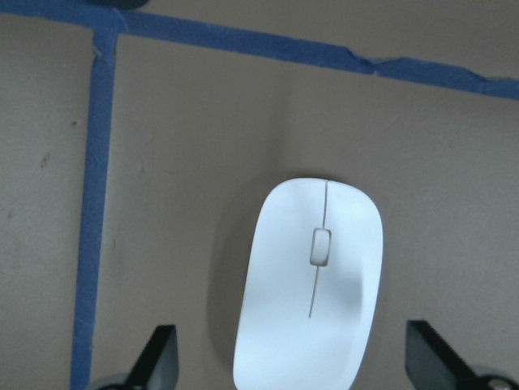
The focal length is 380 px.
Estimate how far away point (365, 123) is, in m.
0.171
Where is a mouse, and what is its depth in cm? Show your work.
Location: (312, 280)
Opposite edges: (245, 278), (376, 299)
Span in the image = √((376 - 245)² + (299 - 278)²) = 133 px
True span ≈ 5.9 cm
Distance from the camera = focal length · true span / span in the image = 380 · 5.9 / 133 = 16.9 cm
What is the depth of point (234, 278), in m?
0.184
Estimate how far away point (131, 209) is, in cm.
17.5
